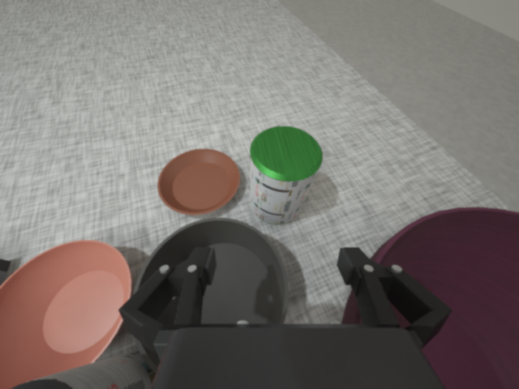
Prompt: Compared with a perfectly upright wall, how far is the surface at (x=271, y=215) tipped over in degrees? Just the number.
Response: 0

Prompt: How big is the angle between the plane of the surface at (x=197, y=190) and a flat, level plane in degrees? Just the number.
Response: 0

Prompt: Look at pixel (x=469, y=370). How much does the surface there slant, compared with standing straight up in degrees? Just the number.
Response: 90

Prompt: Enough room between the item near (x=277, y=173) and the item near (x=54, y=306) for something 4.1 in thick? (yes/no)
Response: yes

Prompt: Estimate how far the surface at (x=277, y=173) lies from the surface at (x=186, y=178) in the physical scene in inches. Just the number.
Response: 6.8

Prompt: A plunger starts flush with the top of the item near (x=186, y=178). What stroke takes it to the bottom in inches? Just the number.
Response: 0.6

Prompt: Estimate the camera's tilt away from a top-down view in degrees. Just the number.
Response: 31

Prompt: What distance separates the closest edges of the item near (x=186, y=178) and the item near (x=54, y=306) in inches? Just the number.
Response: 2.8

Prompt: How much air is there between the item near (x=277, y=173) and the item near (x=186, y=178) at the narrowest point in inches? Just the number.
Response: 0.7

